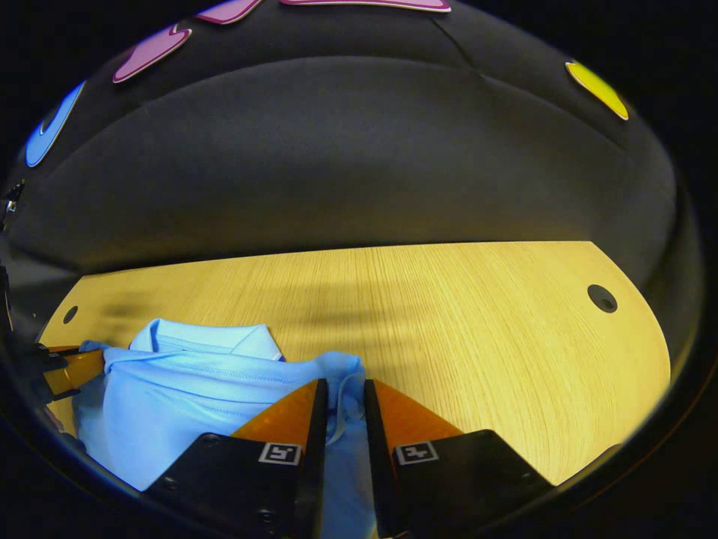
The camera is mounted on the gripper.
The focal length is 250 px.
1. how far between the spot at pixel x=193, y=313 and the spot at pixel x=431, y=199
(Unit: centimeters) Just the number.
28.6
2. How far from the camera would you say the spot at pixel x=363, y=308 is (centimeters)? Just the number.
20.8
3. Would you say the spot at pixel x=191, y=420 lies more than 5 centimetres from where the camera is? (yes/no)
yes
